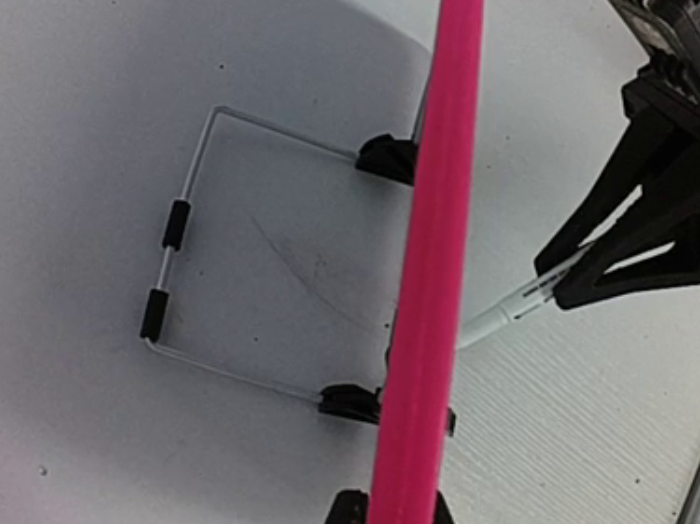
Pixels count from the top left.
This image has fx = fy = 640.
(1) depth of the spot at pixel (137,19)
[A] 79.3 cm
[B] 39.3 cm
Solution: [B]
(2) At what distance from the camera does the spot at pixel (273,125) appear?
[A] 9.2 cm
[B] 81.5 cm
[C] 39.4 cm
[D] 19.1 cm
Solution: [C]
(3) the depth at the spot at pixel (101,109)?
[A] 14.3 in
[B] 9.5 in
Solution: [A]
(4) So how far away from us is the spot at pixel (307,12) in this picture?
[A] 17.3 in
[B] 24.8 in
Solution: [A]
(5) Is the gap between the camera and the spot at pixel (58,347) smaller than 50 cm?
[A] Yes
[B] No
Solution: [A]
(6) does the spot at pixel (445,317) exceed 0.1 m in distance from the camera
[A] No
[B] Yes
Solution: [A]
